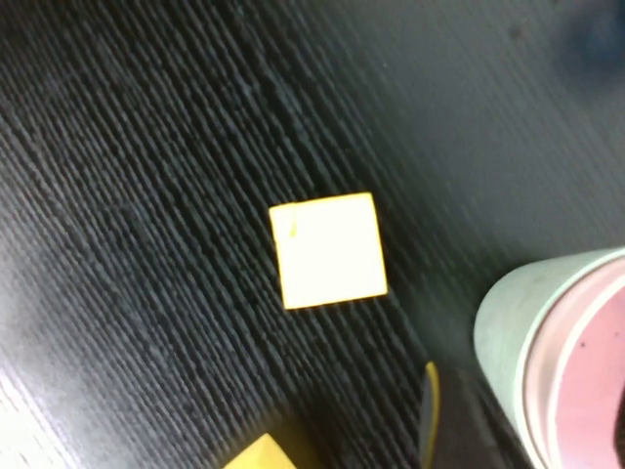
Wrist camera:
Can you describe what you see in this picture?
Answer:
A pale yellow square block sits on a dark, grooved surface, with part of another yellow object at the bottom edge and a pale green cup-like object with a pink inside at the right.
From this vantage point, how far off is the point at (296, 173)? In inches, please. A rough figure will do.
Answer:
~10 inches.
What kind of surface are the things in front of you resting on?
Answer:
A dark surface with a fine wood-like grain
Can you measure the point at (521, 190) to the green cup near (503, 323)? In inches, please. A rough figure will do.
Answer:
~3 inches.
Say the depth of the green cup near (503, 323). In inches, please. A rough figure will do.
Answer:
~9 inches.
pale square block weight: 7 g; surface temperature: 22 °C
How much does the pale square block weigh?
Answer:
7 g
